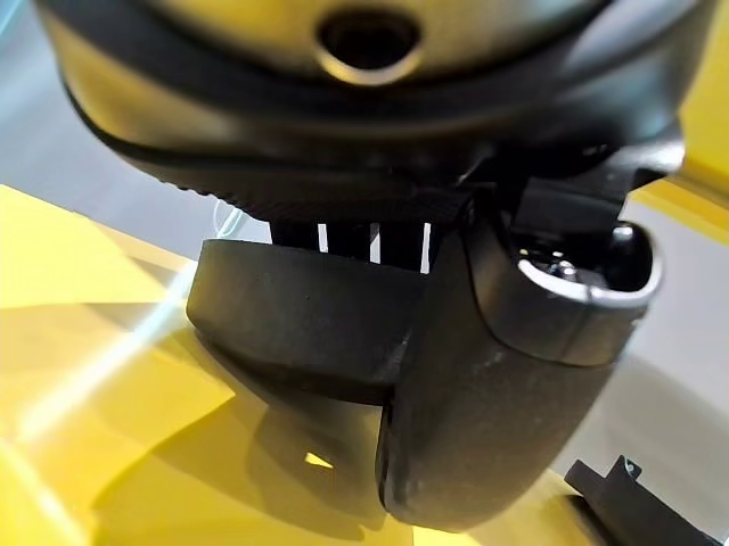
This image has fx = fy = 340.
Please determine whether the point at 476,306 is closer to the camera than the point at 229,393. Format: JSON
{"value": true}
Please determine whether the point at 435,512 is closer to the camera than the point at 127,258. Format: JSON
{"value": true}
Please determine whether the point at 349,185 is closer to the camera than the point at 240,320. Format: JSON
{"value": true}
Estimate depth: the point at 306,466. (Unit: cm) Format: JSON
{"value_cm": 9.3}
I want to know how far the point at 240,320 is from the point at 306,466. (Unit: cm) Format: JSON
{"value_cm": 4.4}
